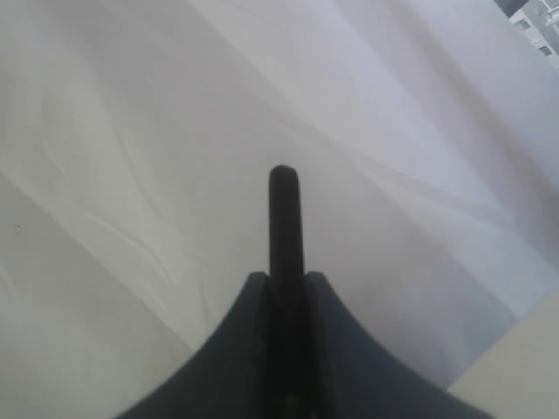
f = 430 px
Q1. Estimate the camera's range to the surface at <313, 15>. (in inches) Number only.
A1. 15.5

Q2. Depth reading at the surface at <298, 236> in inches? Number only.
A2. 4.7

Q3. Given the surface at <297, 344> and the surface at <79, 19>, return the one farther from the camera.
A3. surface at <79, 19>

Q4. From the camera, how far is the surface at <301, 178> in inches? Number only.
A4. 16.0

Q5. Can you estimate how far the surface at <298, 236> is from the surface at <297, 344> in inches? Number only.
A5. 1.1

